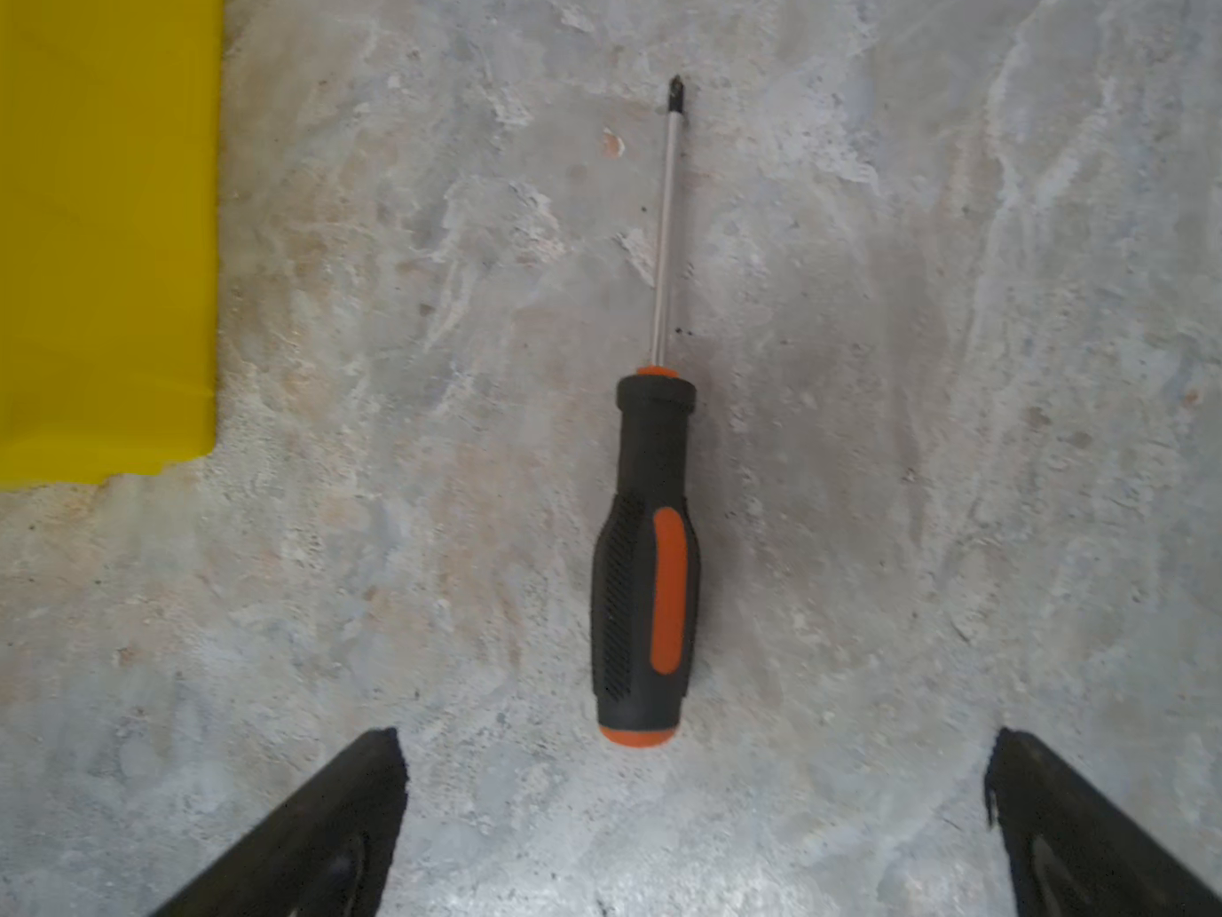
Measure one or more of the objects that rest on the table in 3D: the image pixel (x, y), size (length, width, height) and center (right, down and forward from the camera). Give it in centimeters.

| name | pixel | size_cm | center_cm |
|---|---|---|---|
| black and orange screwdriver | [646, 573] | [17.0, 2.7, 3.0] | [1.4, -1.6, 18.1] |

